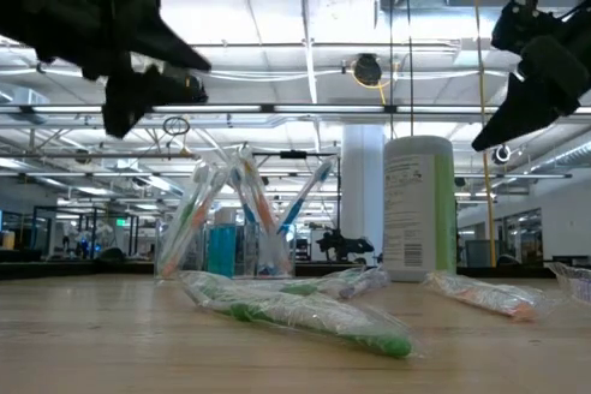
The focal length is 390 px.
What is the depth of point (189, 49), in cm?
34.6
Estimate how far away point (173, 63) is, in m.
0.34
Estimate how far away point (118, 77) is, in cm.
37.8
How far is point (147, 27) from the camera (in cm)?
33.9
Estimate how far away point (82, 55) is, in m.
0.34
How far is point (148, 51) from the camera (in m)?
0.33
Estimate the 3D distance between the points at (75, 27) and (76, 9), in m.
0.02
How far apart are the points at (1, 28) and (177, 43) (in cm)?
14.9
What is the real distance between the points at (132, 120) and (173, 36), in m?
0.12
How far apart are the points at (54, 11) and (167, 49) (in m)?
0.10
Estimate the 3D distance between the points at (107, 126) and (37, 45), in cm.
8.6
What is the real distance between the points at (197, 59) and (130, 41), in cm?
5.3
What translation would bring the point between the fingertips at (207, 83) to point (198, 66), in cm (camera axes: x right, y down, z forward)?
-0.1, -0.8, -2.1
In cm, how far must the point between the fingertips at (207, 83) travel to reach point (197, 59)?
2.5
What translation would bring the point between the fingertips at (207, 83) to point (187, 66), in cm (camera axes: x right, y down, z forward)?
-1.0, -0.7, -2.2
